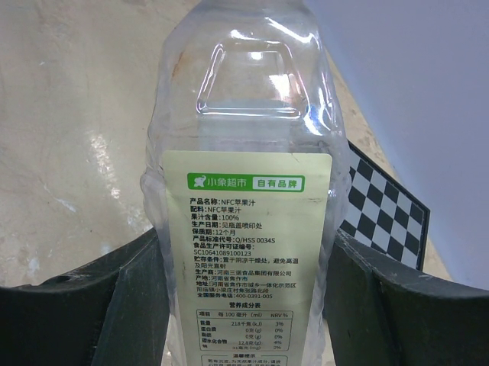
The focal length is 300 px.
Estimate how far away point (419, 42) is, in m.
0.561
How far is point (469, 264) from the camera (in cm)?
59.7
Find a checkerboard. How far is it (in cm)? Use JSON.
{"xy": [387, 220], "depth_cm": 53.9}
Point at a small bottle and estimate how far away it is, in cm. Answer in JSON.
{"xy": [248, 152], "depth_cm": 9.1}
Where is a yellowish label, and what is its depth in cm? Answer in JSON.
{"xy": [247, 210], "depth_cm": 9.7}
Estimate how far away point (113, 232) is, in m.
0.348
